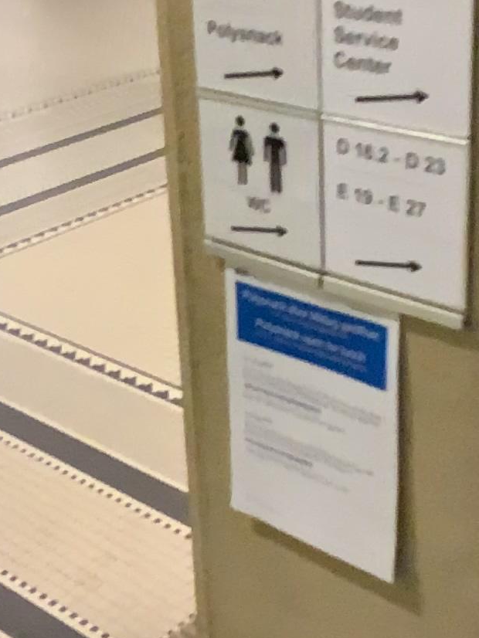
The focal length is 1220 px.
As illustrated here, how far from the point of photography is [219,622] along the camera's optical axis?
2058 millimetres

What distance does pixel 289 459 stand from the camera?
177 cm

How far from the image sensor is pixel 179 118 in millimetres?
1769

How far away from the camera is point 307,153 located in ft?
5.06

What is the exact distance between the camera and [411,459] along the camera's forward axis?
1.62 meters

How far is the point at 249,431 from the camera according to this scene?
1.80 metres

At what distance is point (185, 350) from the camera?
6.54 feet

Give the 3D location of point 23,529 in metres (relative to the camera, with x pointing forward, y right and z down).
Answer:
(3.50, -0.61, 0.59)

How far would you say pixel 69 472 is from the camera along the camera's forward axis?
12.3ft

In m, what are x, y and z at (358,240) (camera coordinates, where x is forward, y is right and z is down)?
(1.54, 0.15, -0.10)

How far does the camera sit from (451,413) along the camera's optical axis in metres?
1.56
